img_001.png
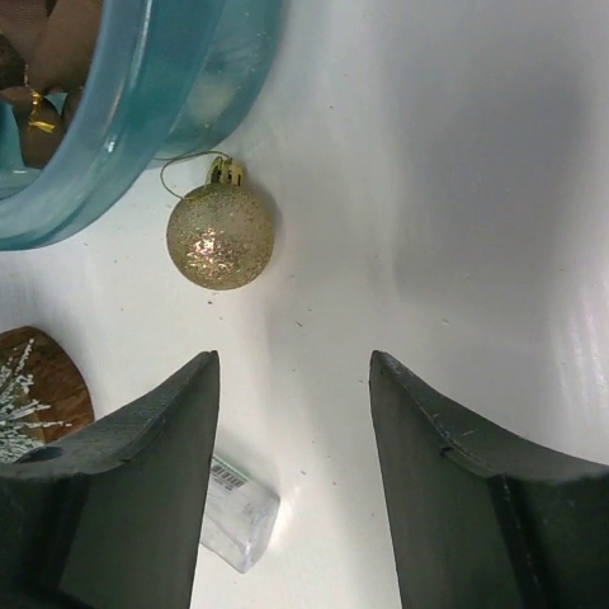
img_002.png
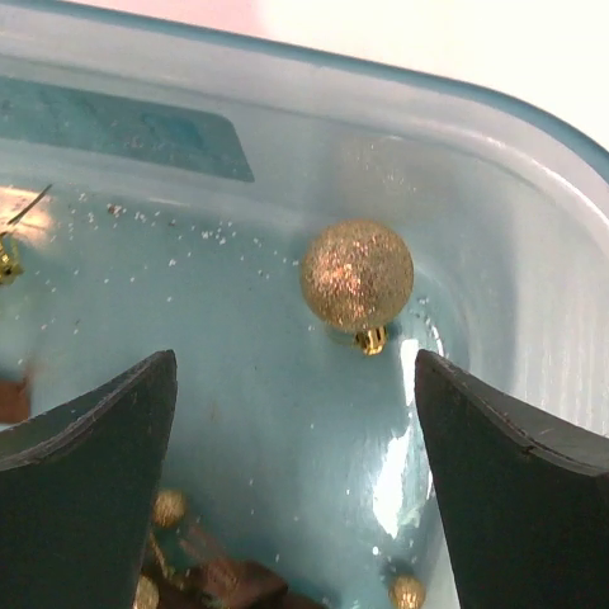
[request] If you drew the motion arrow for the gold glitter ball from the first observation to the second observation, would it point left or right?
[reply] right
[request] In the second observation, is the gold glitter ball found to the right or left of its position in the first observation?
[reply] right
